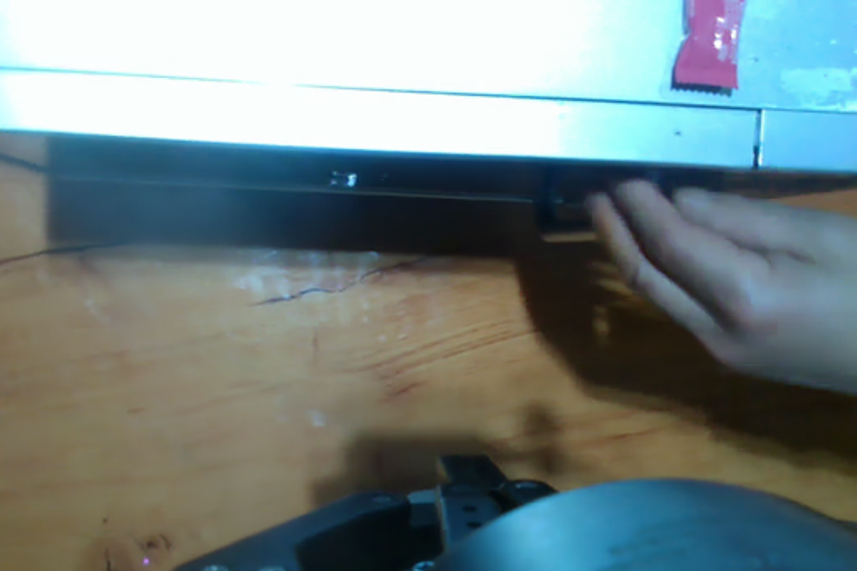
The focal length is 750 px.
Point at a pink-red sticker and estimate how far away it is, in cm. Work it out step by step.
Location: (703, 67)
Edges: (685, 40), (736, 45)
Size in pixels = sqrt((736 - 685)^2 + (45 - 40)^2) = 51 px
Real size: about 2.1 cm
Distance from the camera = focal length * real size / size in pixels = 750 * 2.1 / 51 = 30.9 cm
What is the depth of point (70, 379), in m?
0.570
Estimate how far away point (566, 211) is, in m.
0.476
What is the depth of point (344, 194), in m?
0.568
